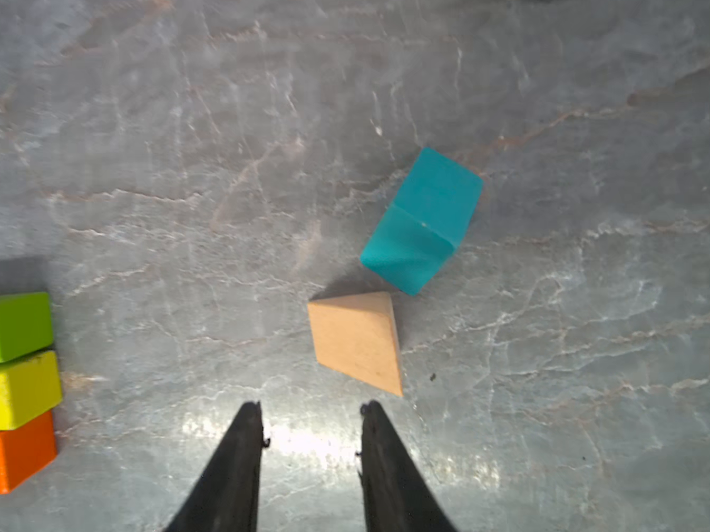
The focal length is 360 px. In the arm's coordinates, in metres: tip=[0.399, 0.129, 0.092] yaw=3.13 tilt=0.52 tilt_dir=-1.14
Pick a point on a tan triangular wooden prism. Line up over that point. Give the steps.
Tan triangular wooden prism: at (355, 336)
Where the gripper would land: (342, 346)
Error right in the picture ≈ 0.006 m
Error up in the picture ≈ 0.005 m
Picture right, in the arm's axes = (cos(yaw), sin(yaw)) = (cos(3.13), sin(3.13)) = (-1.000, 0.012)
Picture up, in the arm's axes = (-sin(yaw), cos(yaw)) = (-0.012, -1.000)
Move = error right * picture right + error up * picture up = 0.006 * (-1.000, 0.012) + 0.005 * (-0.012, -1.000) = (-0.006, -0.005) m
New position = tip + move = (0.399, 0.129) + (-0.006, -0.005) = (0.393, 0.124) m
Distance to move = sqrt((-0.006)^2 + (-0.005)^2) = 0.008 m
Already lined up (within 0.02 m)? 0.008 < 0.02, so yes
